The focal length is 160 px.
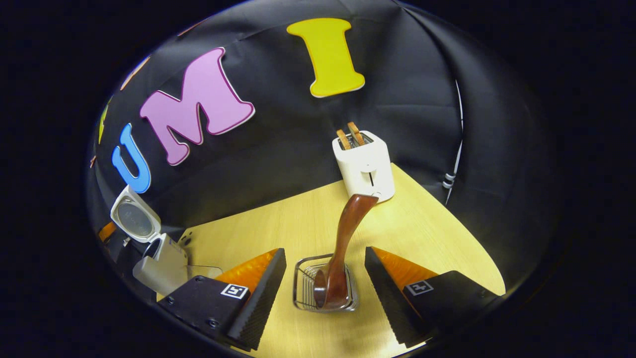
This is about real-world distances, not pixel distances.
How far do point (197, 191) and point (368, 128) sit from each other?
27.40 inches

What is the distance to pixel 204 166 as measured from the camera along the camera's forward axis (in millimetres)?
431

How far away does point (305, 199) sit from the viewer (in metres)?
0.574

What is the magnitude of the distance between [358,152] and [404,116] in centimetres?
27.1

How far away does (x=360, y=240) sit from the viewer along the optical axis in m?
0.329

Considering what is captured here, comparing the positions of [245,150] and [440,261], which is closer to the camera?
[440,261]

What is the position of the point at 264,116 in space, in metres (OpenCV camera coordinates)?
(-0.155, -0.215, 0.391)

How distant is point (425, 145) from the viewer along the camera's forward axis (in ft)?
1.557

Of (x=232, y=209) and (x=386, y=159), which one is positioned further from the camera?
(x=232, y=209)

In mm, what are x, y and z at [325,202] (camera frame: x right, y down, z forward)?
(19, 69, 516)

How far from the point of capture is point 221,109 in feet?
1.082

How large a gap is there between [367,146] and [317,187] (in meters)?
0.318

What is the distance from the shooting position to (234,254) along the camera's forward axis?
42.0 cm

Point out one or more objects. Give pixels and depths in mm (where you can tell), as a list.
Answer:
- yellow wooden table (423, 233): 273 mm
- cooker (159, 264)
- wire chopstick holder (303, 286)
- brown wooden spoon (342, 248): 178 mm
- white cable (455, 169)
- white toaster (364, 166): 351 mm

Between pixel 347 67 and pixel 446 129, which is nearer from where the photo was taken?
pixel 347 67

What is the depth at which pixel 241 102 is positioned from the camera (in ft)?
1.111

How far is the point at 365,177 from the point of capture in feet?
1.207

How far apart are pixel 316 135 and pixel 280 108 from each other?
0.497ft
